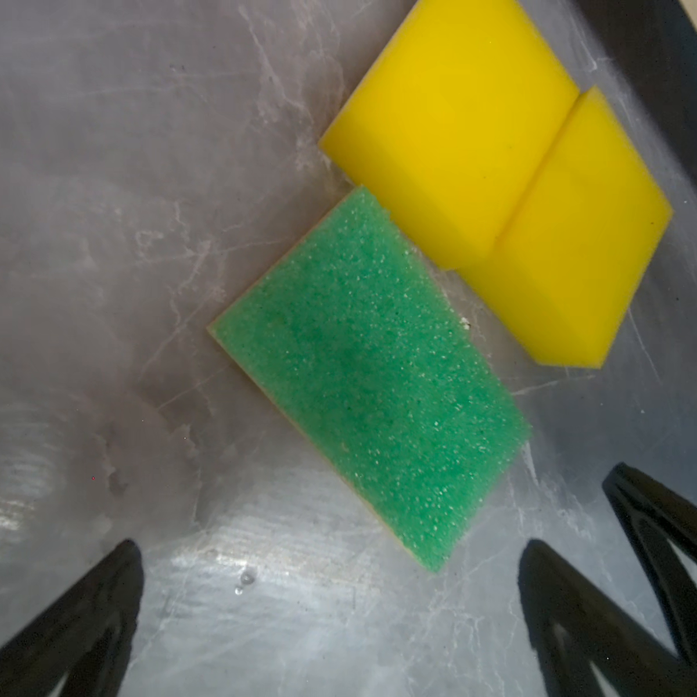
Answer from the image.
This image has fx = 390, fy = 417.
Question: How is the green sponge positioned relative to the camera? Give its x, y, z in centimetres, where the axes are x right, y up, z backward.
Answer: (0.4, 0.3, -12.8)

